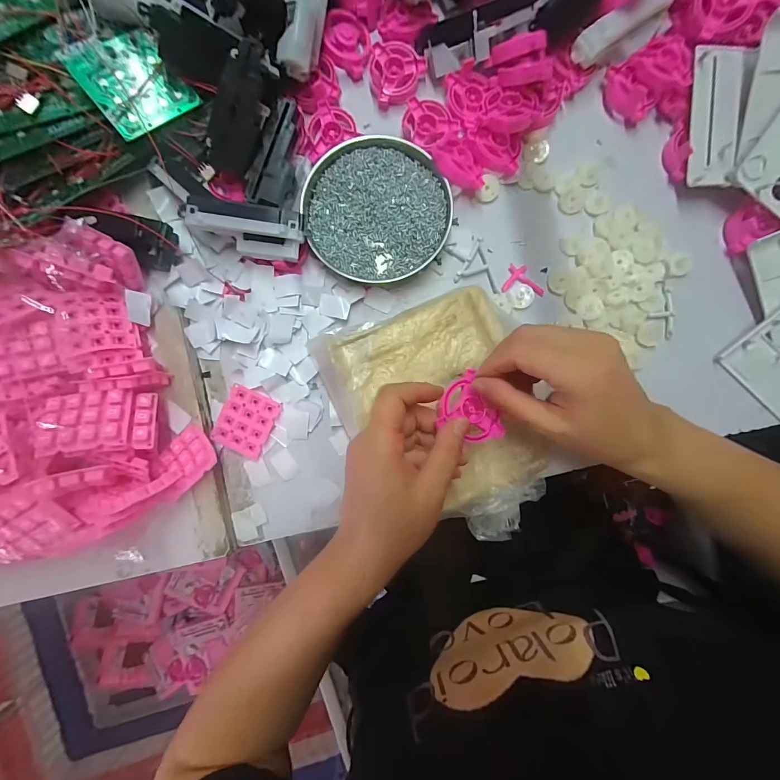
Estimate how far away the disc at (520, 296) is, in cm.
34.5
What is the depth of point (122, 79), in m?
0.293
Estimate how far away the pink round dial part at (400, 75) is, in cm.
34.4
